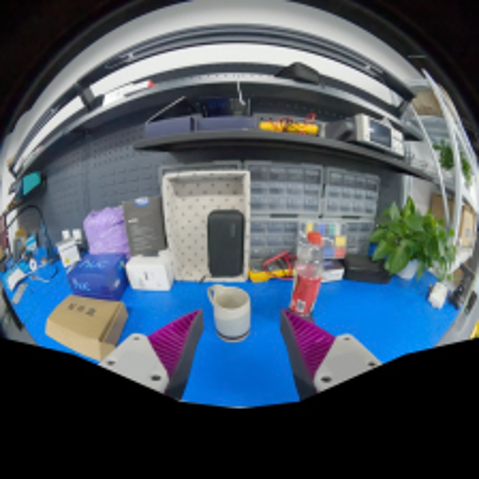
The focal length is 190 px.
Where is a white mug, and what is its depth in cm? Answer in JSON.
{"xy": [229, 313], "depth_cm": 34.1}
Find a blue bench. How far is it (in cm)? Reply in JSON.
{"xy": [246, 353], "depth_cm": 34.2}
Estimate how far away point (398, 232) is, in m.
0.448
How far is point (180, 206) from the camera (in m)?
0.591
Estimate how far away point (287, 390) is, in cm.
24.7
